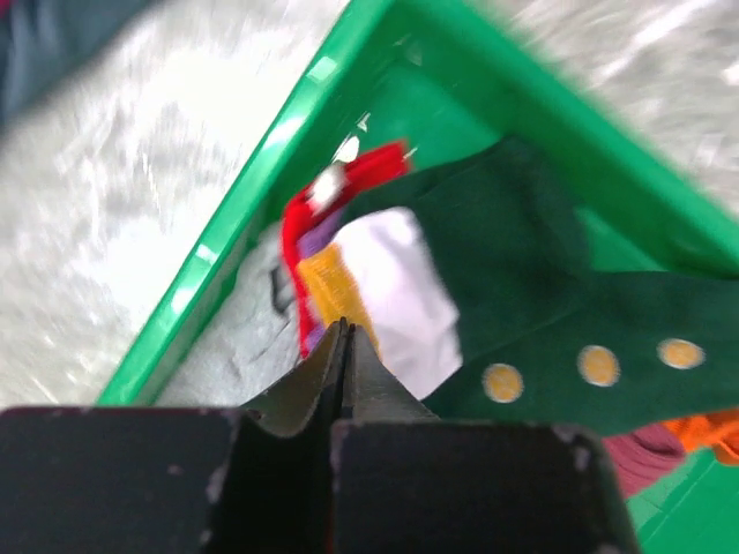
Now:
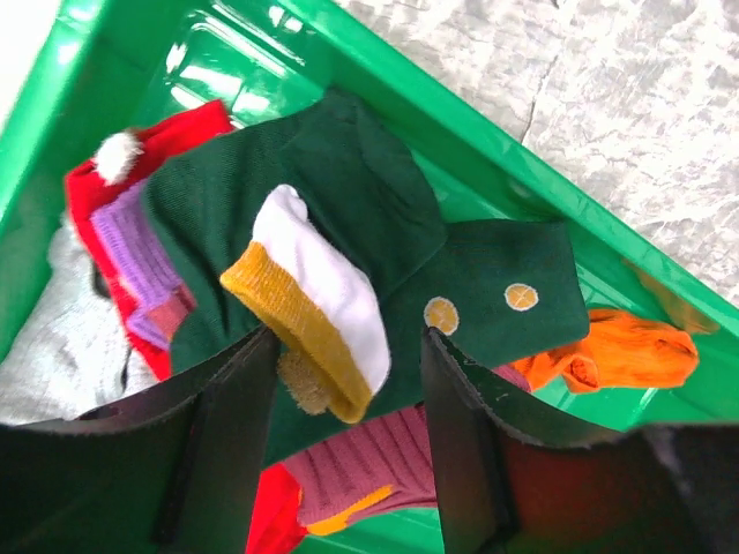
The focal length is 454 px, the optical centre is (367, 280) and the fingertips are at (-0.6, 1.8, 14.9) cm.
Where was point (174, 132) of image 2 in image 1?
[366, 168]
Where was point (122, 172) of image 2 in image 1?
[329, 202]
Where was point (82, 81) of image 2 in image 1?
[313, 124]
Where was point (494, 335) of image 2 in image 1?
[650, 391]
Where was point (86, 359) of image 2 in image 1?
[249, 370]
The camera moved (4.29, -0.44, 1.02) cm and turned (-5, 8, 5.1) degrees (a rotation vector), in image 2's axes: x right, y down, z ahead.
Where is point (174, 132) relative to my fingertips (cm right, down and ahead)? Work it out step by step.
Same point in image 1: (366, 168)
Lens distortion: small
With the camera's turn undone = (366, 168) rotated by (5, -8, -5.1) degrees = (289, 127)
Parallax in x = 289 - 174 = 115 px
Pixels from centre = 289 - 367 = -78 px
Depth = (focal length * move right - pixels from centre * move ahead) / parallax = (454 * 4.29 - (-78) * 1.02) / 115 = (1947.66 - (-79.56)) / 115 = 2027.22 / 115 = 17.6 cm
Right of the camera = (x - centre x) * depth / focal length = (174 - 367) * 17.6 / 454 = -7.5 cm
Down from the camera = (y - centre y) * depth / focal length = (132 - 280) * 17.6 / 454 = -5.7 cm
From the fingertips = (right, down, depth) - fingertips = (-7.5, -5.7, 17.6) - (-0.6, 1.8, 14.9) = (-6.9, -7.5, 2.7) cm
Between the fingers? no
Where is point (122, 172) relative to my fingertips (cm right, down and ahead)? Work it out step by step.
Same point in image 1: (329, 202)
Lens distortion: small
With the camera's turn undone = (329, 202) rotated by (5, -8, -5.1) degrees = (254, 165)
Parallax in x = 254 - 122 = 132 px
Pixels from centre = 254 - 367 = -113 px
Depth = (focal length * move right - pixels from centre * move ahead) / parallax = (454 * 4.29 - (-113) * 1.02) / 132 = (1947.66 - (-115.26)) / 132 = 2062.92 / 132 = 15.6 cm
Right of the camera = (x - centre x) * depth / focal length = (122 - 367) * 15.6 / 454 = -8.4 cm
Down from the camera = (y - centre y) * depth / focal length = (172 - 280) * 15.6 / 454 = -3.7 cm
From the fingertips = (right, down, depth) - fingertips = (-8.4, -3.7, 15.6) - (-0.6, 1.8, 14.9) = (-7.8, -5.5, 0.7) cm
Between the fingers? no
